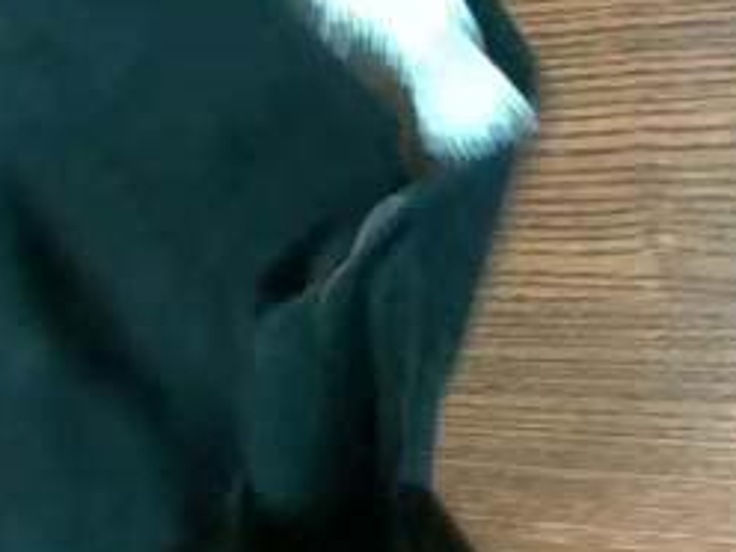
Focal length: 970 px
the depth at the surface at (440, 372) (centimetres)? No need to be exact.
Close to 21 cm.
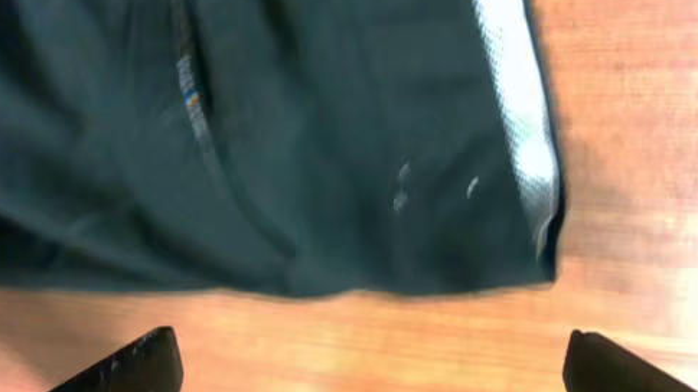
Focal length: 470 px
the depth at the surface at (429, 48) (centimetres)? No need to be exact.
Close to 15 cm.
